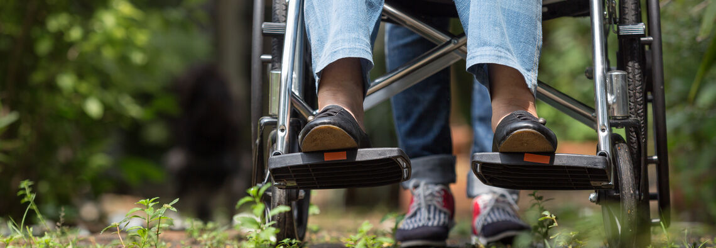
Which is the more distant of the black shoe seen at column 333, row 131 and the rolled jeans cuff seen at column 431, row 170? rolled jeans cuff
